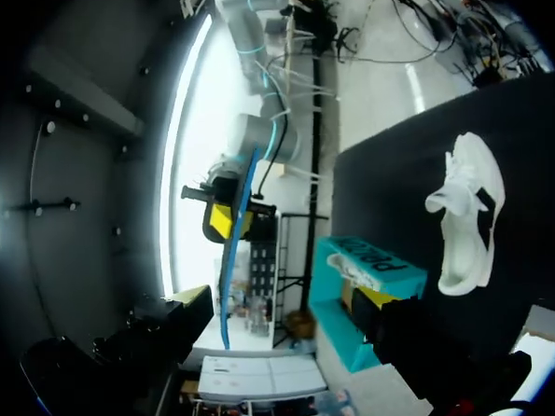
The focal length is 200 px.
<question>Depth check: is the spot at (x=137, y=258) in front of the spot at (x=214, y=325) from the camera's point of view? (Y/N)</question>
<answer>Y</answer>
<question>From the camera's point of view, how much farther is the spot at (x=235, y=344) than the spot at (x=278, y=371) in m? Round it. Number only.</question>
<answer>0.5</answer>
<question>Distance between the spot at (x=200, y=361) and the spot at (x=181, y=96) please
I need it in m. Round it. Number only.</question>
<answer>4.6</answer>
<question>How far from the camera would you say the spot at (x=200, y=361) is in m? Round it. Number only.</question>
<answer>2.5</answer>
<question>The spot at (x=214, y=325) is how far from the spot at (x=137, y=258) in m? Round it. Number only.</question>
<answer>1.9</answer>
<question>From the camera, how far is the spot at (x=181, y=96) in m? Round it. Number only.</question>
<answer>2.7</answer>
